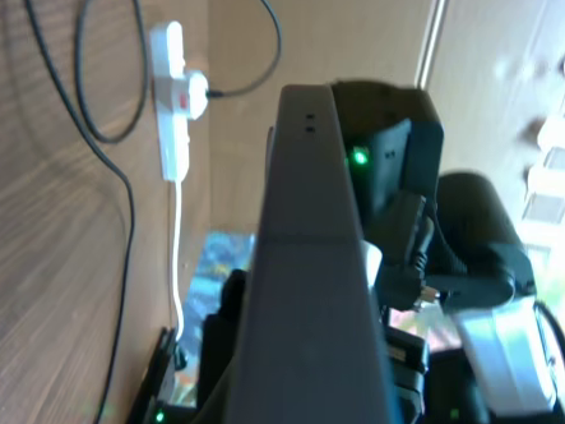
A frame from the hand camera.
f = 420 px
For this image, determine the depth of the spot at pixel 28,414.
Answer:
The spot at pixel 28,414 sits about 290 mm away.
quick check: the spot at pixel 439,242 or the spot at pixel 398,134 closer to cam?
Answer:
The spot at pixel 398,134 is nearer the lens.
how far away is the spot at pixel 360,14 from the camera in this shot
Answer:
I'd estimate 796 mm.
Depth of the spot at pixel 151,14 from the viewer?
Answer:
476 mm, roughly.
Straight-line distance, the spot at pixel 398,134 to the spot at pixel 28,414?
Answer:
Best guess: 312 mm.
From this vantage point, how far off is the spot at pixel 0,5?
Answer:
About 227 mm from the camera.
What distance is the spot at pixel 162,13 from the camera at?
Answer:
Its depth is about 519 mm.
